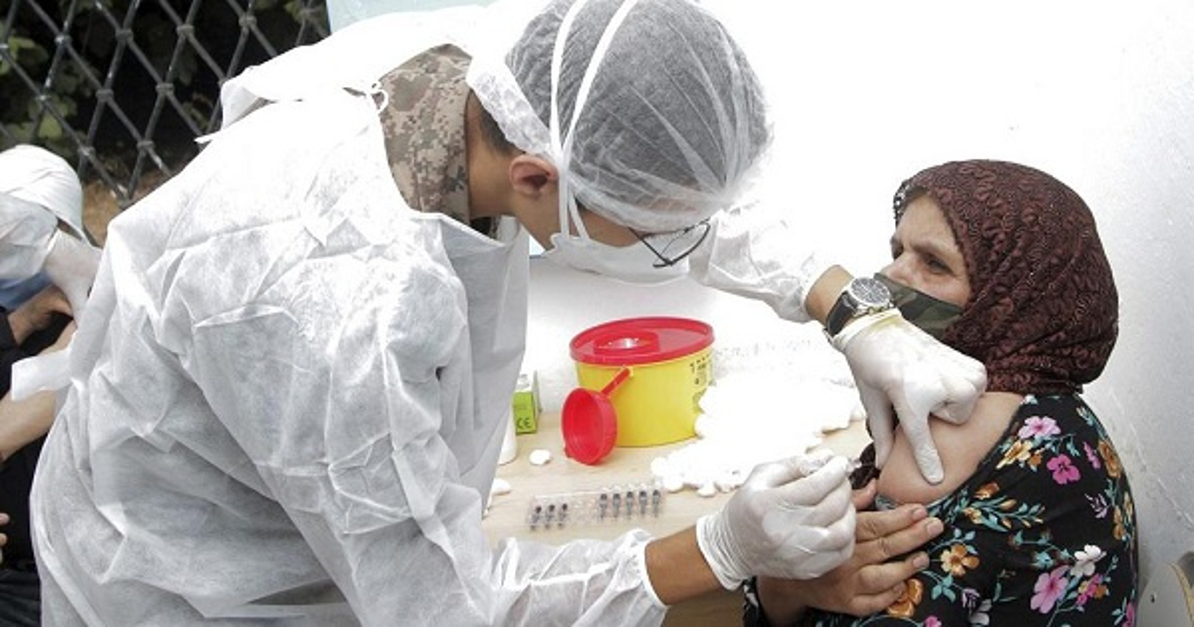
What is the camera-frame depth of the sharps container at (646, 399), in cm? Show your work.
Opposite edges: (565, 397), (702, 396)
Real size across the line of sight ≈ 27.2 cm
Size in pixels = √((702 − 565)² + (397 − 396)²) = 137 px
Focal length ≈ 1130 px
Distance from the camera = focal length × real size / size in pixels = 1130 × 27.2 / 137 = 224.4 cm
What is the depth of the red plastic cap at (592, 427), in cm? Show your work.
Opposite edges: (588, 389), (588, 465)
Real size across the line of sight ≈ 14.8 cm
Size in pixels = 465 − 389 = 76 px
Distance from the camera = focal length × real size / size in pixels = 1130 × 14.8 / 76 = 220.1 cm
